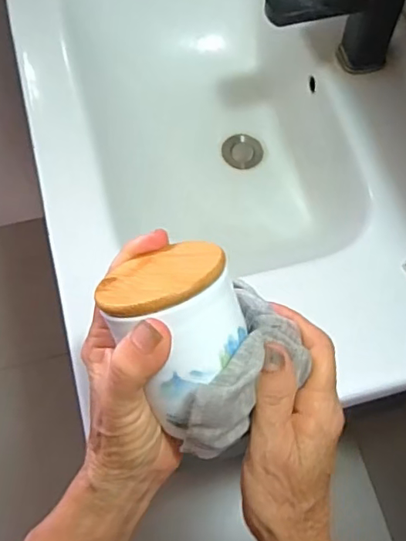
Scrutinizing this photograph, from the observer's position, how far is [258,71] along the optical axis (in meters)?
0.824

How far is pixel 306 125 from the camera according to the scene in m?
0.725

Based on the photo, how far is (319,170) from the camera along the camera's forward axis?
2.315 feet

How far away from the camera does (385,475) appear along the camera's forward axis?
121.8cm

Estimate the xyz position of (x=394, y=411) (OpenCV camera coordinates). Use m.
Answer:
(0.435, 0.319, 1.218)

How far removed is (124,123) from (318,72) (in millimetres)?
253

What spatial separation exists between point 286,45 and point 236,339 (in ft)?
2.122

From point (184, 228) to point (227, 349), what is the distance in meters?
0.407

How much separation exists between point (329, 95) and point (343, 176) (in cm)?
10.4

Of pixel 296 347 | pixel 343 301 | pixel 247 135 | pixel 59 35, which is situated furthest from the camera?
pixel 247 135

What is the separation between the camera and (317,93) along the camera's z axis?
692 mm

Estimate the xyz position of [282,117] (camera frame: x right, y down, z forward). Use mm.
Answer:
(118, -225, 814)

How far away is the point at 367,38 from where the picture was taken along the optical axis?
2.092 feet

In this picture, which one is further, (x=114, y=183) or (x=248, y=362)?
(x=114, y=183)

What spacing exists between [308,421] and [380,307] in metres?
0.299

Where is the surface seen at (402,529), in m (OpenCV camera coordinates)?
(0.442, 0.570, 1.180)

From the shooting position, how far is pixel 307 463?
275 millimetres

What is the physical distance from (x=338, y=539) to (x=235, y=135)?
2.909 ft

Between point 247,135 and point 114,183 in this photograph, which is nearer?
point 114,183

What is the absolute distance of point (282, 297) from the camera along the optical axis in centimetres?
56.4

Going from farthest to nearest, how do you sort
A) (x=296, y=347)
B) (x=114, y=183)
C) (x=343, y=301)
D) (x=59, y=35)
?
1. (x=59, y=35)
2. (x=114, y=183)
3. (x=343, y=301)
4. (x=296, y=347)

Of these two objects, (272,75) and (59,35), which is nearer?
(59,35)

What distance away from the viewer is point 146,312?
25.8cm
